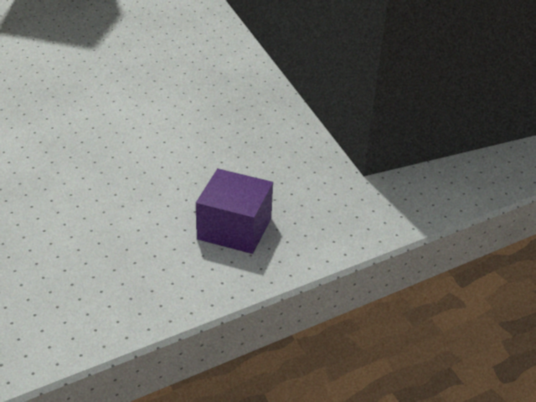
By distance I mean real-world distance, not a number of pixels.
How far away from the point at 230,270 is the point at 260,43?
20.0 centimetres

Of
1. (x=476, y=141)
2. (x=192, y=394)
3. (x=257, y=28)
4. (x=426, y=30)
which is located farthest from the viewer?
(x=192, y=394)

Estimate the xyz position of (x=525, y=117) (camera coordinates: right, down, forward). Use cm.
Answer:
(13.7, -4.4, 44.2)

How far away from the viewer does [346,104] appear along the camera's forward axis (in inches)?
16.58

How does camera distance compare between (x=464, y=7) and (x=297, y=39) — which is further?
(x=297, y=39)

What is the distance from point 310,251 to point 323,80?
10.8cm

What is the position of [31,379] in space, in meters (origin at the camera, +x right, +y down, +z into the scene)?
(-0.091, 0.069, 0.318)

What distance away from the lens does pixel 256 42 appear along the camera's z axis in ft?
1.711

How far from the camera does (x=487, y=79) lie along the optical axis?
412 millimetres

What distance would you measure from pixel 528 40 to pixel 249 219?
6.58 inches

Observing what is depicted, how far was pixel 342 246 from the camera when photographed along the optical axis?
0.381 m

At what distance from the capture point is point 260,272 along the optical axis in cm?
36.7

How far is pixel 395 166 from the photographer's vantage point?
16.76 inches

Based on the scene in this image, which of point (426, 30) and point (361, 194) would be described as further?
point (361, 194)

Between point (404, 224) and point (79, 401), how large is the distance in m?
0.169

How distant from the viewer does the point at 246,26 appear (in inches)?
21.08

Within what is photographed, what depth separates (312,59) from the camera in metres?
0.448
